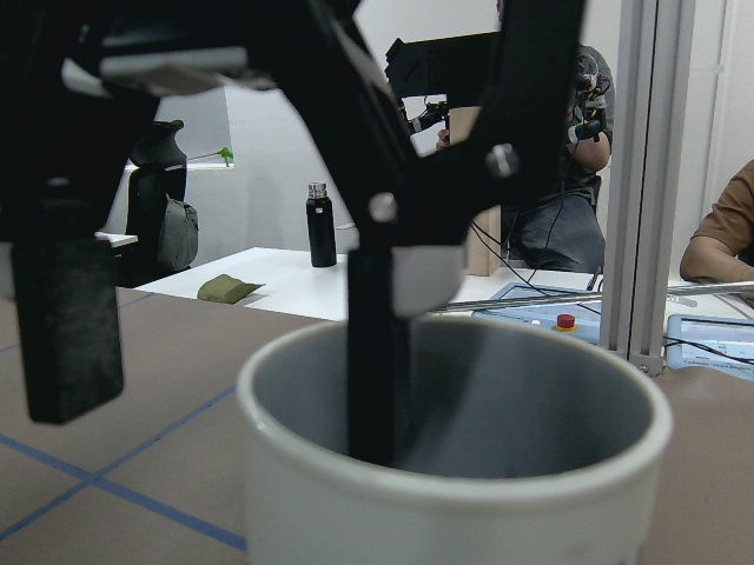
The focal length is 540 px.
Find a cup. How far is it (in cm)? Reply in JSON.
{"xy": [530, 456], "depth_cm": 16.8}
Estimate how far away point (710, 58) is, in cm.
203.5
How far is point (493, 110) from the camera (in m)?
0.158
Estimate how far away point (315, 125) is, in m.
0.159
